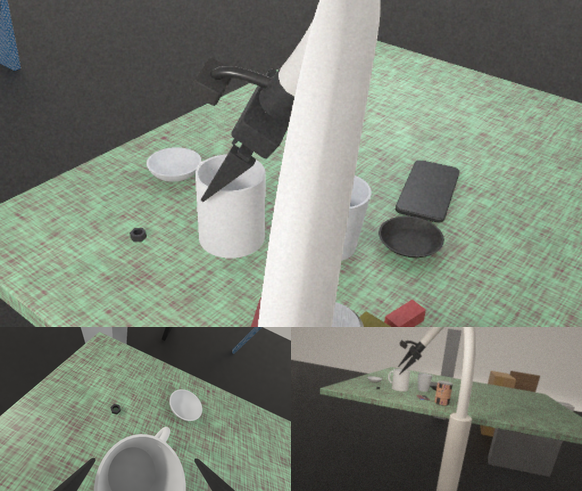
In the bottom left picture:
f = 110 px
In this picture, how far from the camera is the nut near <114, 406>?
[A] 12.9 centimetres
[B] 6.8 centimetres
[C] 24.7 centimetres
C
Given the mug near <141, 465> and the bowl near <185, 405>, return the one farther from the camera.
[A] the bowl
[B] the mug
A
Which is closer to where the photo was taken from, the surface at <22, 479> or the surface at <204, 341>?
[A] the surface at <22, 479>
[B] the surface at <204, 341>
A
